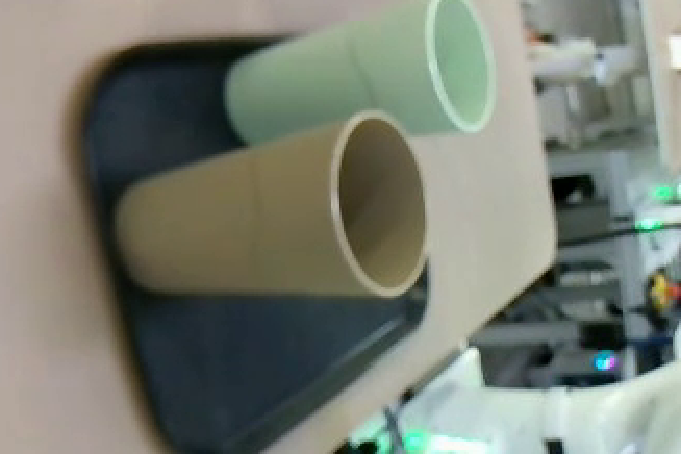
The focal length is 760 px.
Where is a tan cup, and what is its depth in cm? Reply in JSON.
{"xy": [307, 215], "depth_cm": 31.6}
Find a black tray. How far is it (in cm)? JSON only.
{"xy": [236, 371], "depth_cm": 48.0}
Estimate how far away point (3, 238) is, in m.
0.328
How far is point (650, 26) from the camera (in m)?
1.916
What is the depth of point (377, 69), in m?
0.409
